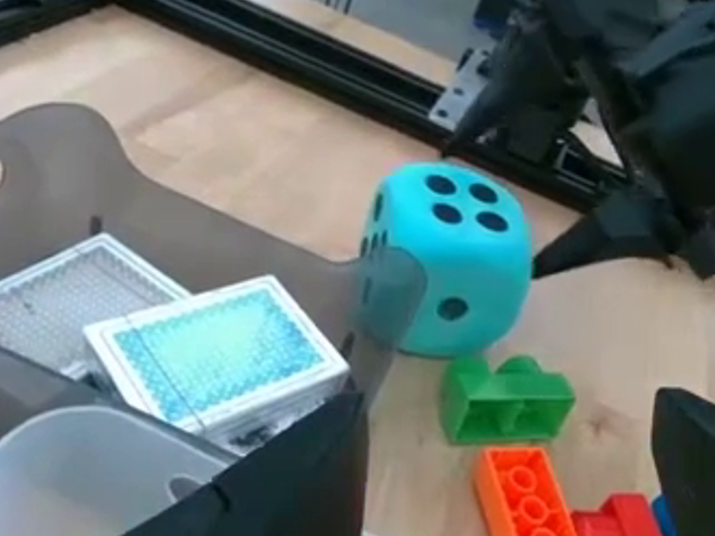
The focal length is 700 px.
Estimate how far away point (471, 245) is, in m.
0.353
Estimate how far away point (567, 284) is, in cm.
49.3
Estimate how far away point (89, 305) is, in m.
0.316
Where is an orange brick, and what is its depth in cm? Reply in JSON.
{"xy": [528, 515], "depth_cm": 31.4}
